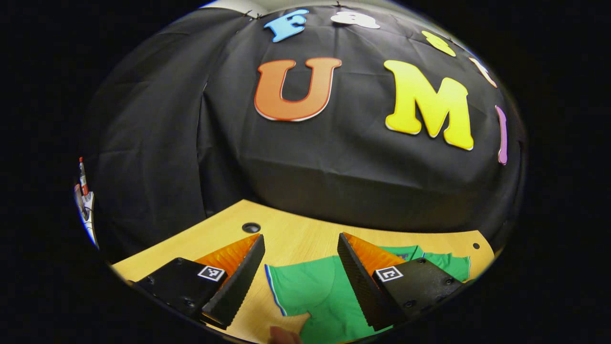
Q: Which has the larger distance to the camera, the spot at (269, 280) or the spot at (255, 205)?
A: spot at (255, 205)
Q: What's the camera depth reading for the spot at (325, 282) (millimetres)? Number only.
A: 225
Q: Which is nearer in depth, the spot at (289, 101) or the spot at (230, 252)?
A: spot at (230, 252)
Q: Find the distance between the spot at (234, 87) and the camera. Give it in millimetres. Number only.
A: 480
Q: How far does the spot at (255, 205) sit from the spot at (234, 87) (millimetres)? Number only.
A: 538
Q: What's the z-distance of the spot at (245, 163) from the camera (millimetres)? Number only.
A: 515
